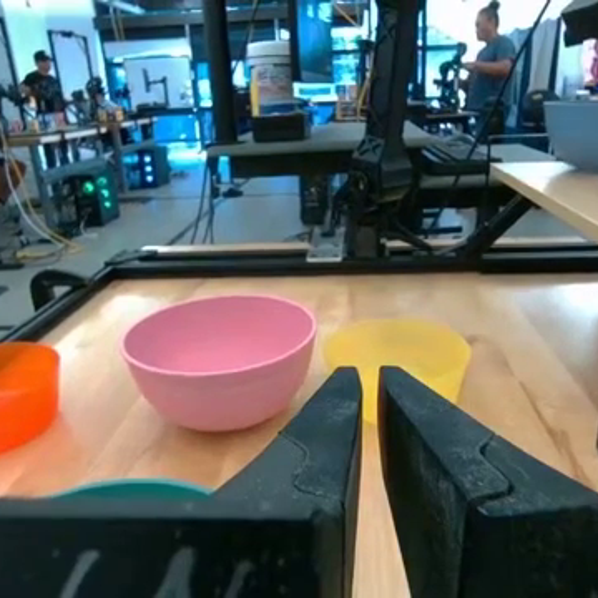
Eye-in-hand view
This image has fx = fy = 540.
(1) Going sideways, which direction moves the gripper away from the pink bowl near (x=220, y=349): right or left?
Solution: right
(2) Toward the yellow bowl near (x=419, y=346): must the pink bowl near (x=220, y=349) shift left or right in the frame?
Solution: right
